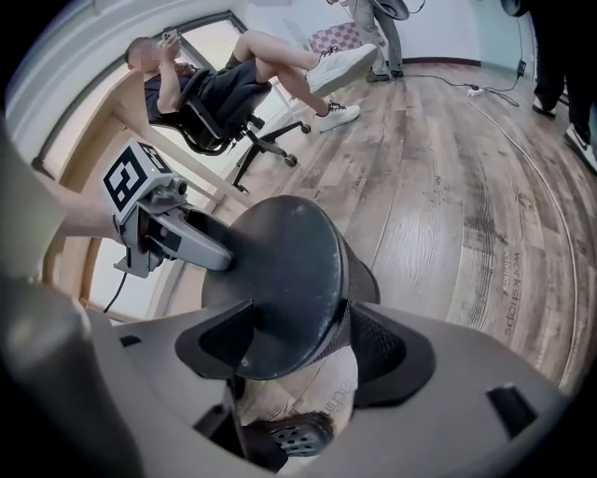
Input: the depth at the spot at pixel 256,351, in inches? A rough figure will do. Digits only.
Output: 3
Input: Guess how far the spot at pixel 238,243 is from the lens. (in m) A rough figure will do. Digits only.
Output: 0.13
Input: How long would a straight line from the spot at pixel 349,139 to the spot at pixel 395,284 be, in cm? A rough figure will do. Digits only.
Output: 67
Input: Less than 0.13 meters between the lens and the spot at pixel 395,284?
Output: no
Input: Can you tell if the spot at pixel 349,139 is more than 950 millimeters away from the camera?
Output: no
